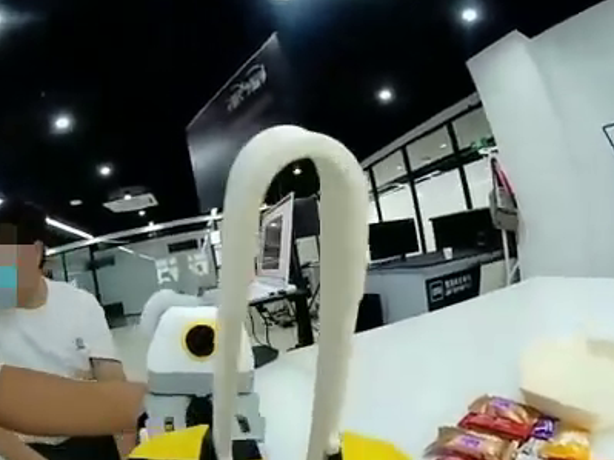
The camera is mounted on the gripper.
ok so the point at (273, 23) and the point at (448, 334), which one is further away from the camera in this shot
point at (273, 23)
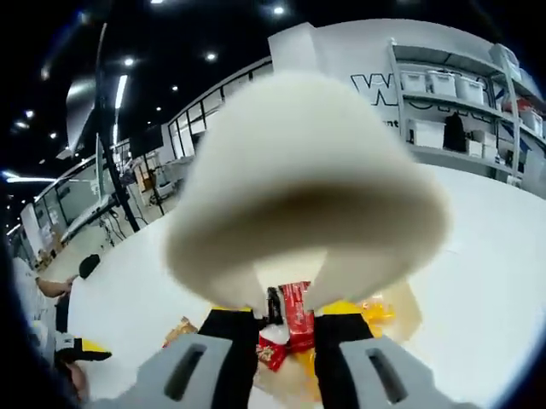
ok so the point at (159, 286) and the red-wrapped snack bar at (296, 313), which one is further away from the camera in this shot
point at (159, 286)
